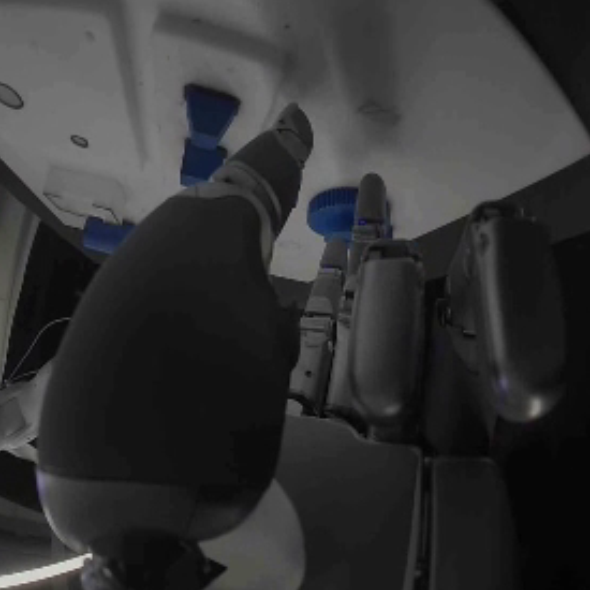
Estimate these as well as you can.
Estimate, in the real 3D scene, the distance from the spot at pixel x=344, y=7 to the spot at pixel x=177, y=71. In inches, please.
Just about 2.6 in.

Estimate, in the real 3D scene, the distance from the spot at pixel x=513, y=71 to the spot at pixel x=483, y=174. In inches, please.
Just about 2.8 in.

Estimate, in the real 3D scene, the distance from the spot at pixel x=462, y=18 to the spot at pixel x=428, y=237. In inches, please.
Just about 7.4 in.

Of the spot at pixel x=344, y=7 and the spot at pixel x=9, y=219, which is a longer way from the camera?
The spot at pixel x=9, y=219.

